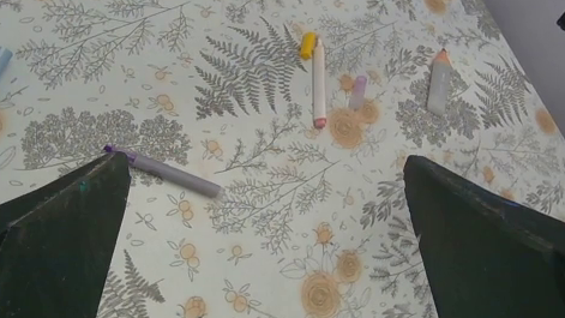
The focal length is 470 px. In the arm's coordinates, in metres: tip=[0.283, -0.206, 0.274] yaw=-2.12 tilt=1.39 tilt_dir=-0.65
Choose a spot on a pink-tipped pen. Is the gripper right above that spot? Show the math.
Pink-tipped pen: at (318, 83)
Spot straight below the gripper: (109, 273)
Gap right in the image ≈ 0.178 m
Gap up in the image ≈ 0.203 m
Image right, in the arm's axes = (cos(yaw), sin(yaw)) = (cos(-2.12), sin(-2.12)) = (-0.522, -0.853)
Image up, in the arm's axes = (-sin(yaw), cos(yaw)) = (0.853, -0.522)
Move = gap right × image right + gap up × image up = 0.178 × (-0.522, -0.853) + 0.203 × (0.853, -0.522) = (0.080, -0.258) m
Goal = tip + move = (0.283, -0.206) + (0.080, -0.258) = (0.363, -0.464) m
Length of the move = √(0.080² + (-0.258)²) = 0.270 m
Lined up (within 0.02 m)? 0.270 ≥ 0.02, so no
